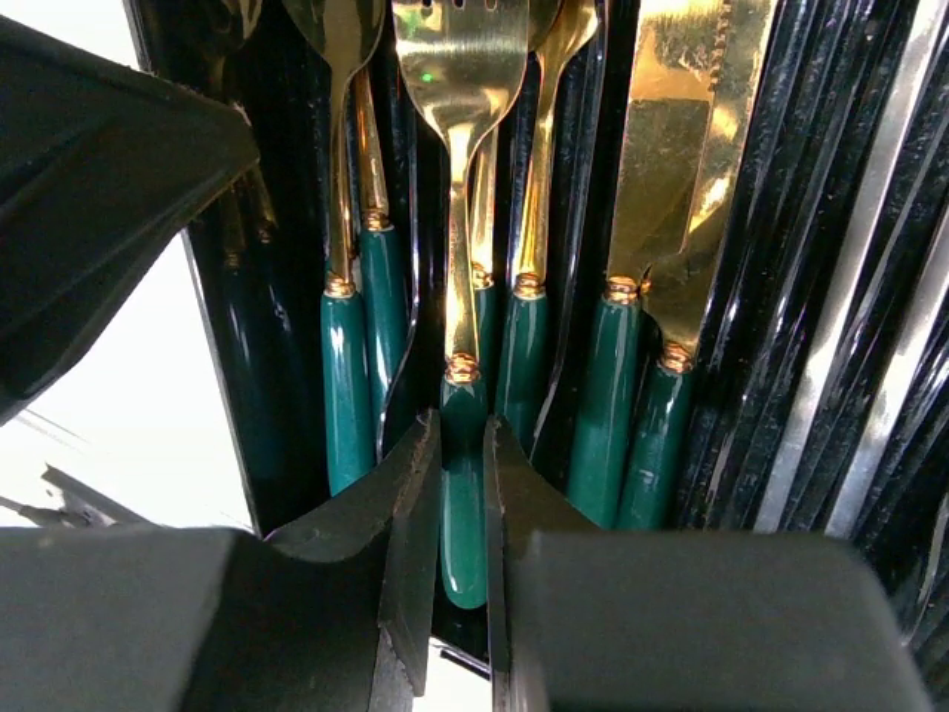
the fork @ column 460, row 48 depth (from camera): 0.119 metres
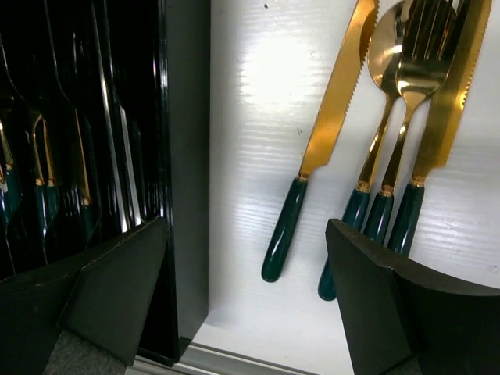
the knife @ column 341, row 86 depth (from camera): 0.174 metres
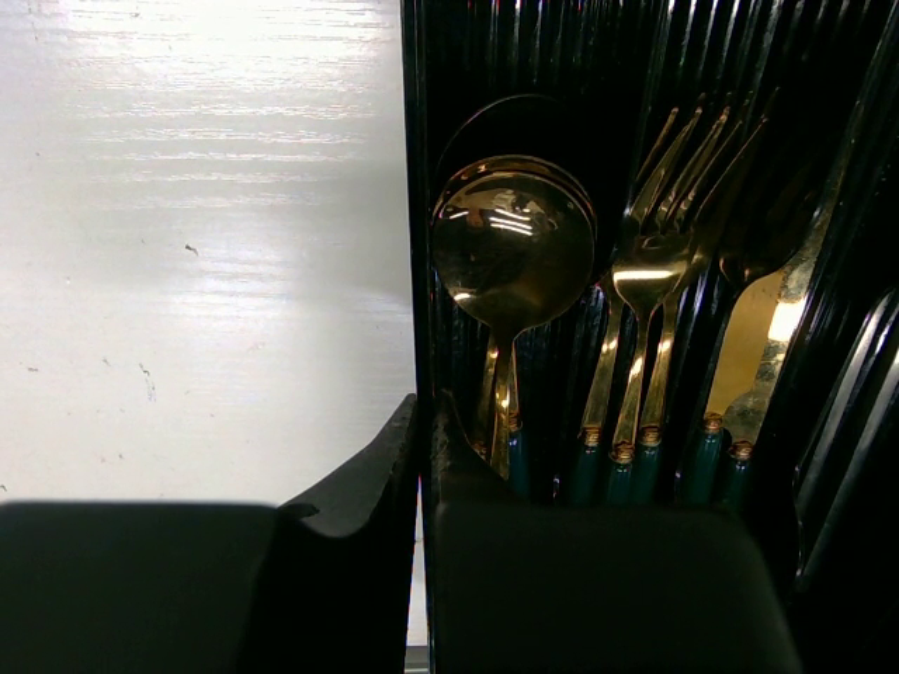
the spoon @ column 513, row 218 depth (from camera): 0.137 metres
